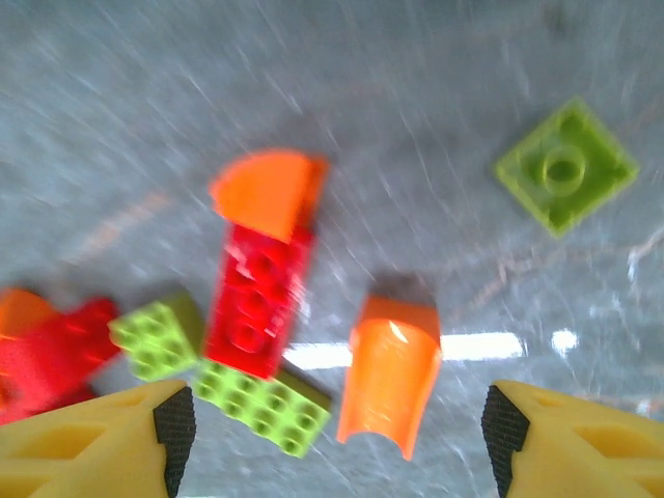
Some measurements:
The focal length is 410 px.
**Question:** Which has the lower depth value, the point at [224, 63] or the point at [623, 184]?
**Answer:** The point at [623, 184], I think.

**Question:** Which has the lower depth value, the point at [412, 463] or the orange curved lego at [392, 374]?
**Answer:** The orange curved lego at [392, 374], I think.

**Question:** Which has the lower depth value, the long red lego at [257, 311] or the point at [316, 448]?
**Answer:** The long red lego at [257, 311], I think.

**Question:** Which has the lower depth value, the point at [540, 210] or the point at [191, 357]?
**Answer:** The point at [540, 210], I think.

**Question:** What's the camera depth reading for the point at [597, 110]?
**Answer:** It's roughly 14.7 cm from the lens.

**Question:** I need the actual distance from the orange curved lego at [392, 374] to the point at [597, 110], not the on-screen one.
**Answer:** Around 12.4 cm, point to point.

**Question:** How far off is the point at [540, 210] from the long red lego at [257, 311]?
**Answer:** Just about 11.4 cm.

